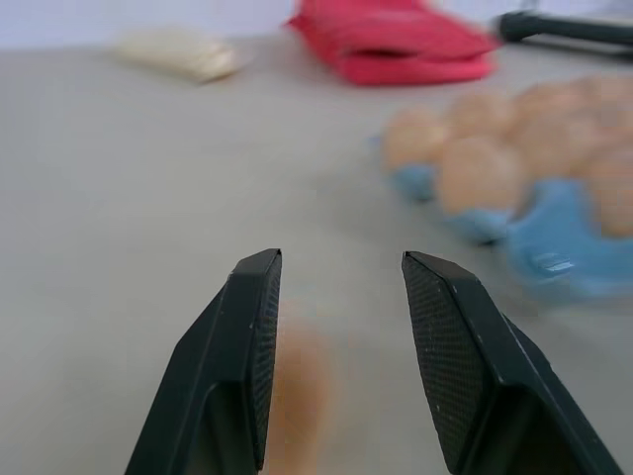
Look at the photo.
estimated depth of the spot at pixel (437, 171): 20.2 cm
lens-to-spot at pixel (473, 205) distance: 19.5 cm
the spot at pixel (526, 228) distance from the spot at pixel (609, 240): 3.4 cm
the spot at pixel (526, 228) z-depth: 17.8 cm
